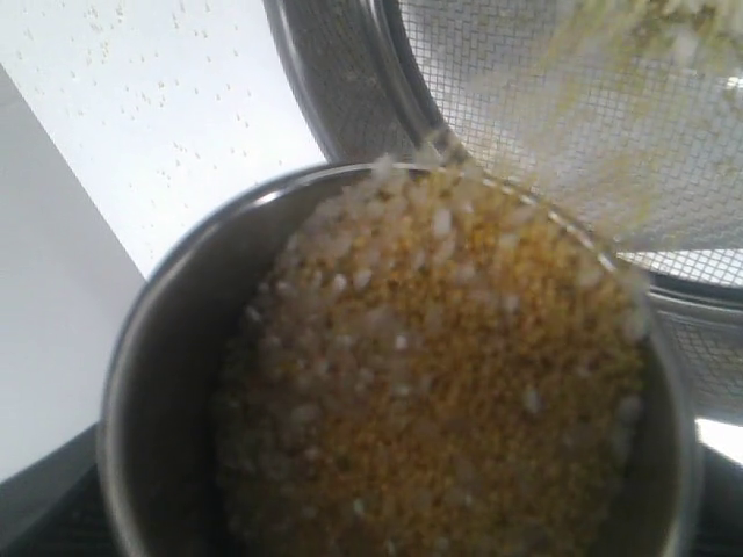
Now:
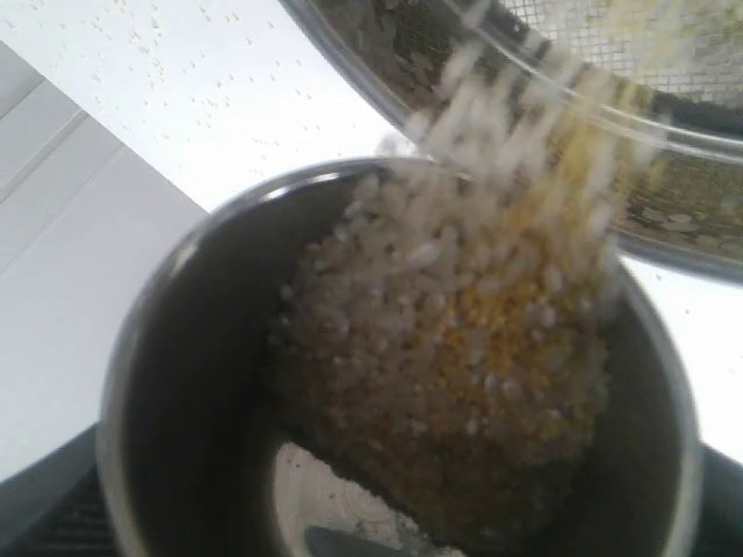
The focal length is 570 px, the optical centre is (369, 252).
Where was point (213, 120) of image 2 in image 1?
[140, 113]
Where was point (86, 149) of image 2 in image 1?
out of view
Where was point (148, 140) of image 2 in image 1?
[58, 110]
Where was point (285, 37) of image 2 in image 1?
[244, 68]
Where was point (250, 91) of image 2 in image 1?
[191, 100]
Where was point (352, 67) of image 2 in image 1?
[317, 115]
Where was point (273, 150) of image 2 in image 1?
[192, 160]
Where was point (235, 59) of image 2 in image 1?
[188, 69]
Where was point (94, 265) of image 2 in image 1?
out of view
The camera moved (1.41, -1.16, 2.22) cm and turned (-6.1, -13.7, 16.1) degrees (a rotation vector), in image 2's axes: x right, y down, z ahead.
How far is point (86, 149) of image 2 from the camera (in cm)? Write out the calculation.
In image 1: out of view, so can't triangulate
Estimated depth ≈ 74.7 cm
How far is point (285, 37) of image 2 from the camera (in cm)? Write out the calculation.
In image 1: (244, 68)
Lens distortion: small
Corrected for the turn = (244, 68) rotated by (6.1, 13.7, -16.1) degrees = (324, 30)
Parallax in x = 324 - 285 = 39 px
Pixels from centre = 324 - 369 = -45 px
Depth = (focal length * move right - pixels from centre * move ahead) / parallax = (570 * 1.41 - (-45) * 2.22) / 39 = (803.7 - (-99.9)) / 39 = 903.6 / 39 = 23.2 cm
